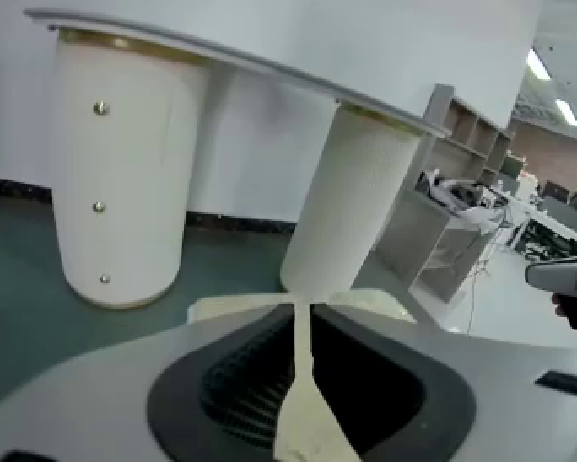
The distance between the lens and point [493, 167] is 141.0 centimetres.
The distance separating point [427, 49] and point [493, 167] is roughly 99.5 centimetres.
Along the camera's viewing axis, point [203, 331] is 9.2 centimetres out.
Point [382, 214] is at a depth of 79.5 centimetres.
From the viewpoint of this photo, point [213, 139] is 94.6 centimetres away.
